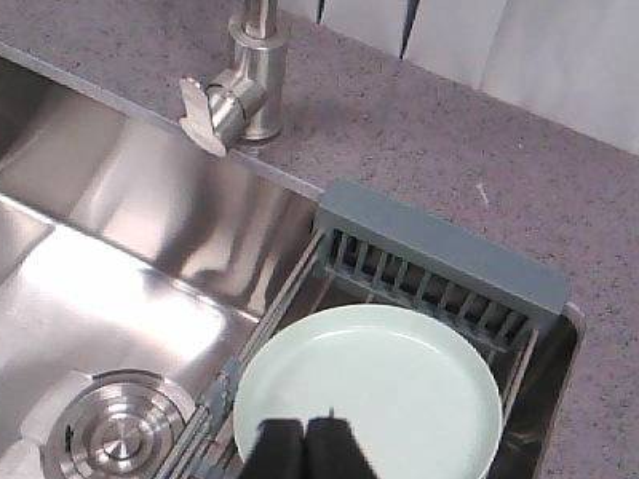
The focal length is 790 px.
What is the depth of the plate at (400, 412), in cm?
54.4
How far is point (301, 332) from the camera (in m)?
0.59
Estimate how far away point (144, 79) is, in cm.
64.2
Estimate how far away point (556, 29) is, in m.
0.61
